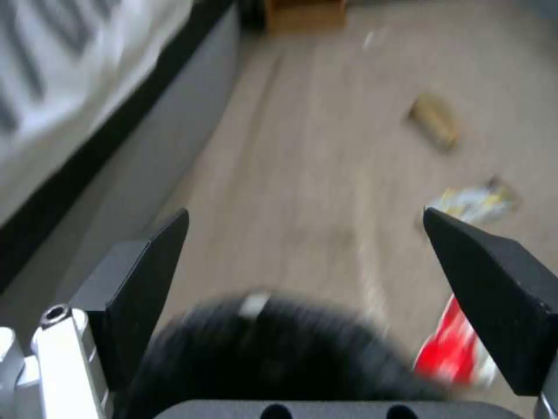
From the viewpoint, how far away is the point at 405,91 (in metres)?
0.971

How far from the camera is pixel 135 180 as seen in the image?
0.668m

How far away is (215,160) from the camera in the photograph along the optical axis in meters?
0.874

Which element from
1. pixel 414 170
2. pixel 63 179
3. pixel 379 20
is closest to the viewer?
pixel 63 179

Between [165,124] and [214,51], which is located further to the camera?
[214,51]

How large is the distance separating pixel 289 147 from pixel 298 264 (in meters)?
0.348

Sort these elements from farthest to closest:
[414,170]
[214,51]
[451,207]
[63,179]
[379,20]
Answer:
[379,20] → [214,51] → [414,170] → [451,207] → [63,179]

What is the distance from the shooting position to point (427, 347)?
45.1 centimetres

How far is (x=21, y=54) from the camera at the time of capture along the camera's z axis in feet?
1.159

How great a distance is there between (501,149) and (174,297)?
0.837 m

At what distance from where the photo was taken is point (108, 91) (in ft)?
1.586

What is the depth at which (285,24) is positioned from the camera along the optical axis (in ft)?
4.875

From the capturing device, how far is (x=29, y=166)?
14.68 inches

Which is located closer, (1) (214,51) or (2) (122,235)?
(2) (122,235)

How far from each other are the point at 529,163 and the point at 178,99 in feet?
2.958

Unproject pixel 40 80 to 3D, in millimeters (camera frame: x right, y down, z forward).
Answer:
(-314, -129, 371)

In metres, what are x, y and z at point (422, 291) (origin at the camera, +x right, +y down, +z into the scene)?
(0.260, 0.109, 0.520)

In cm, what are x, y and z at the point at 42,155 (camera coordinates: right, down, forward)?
(-32.5, -5.8, 38.7)

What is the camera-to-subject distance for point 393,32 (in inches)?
51.71

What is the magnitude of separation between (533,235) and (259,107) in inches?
32.25

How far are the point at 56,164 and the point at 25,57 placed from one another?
0.112m

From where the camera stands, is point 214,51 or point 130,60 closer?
point 130,60

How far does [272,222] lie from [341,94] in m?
0.533
